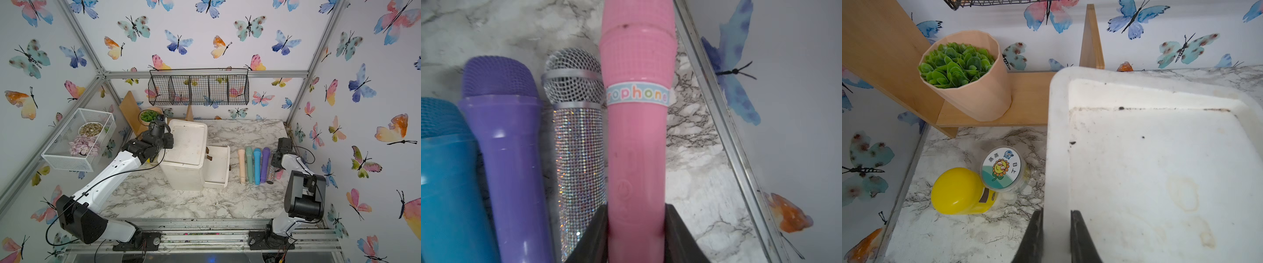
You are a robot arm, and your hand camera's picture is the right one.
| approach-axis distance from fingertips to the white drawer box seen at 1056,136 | 23 mm |
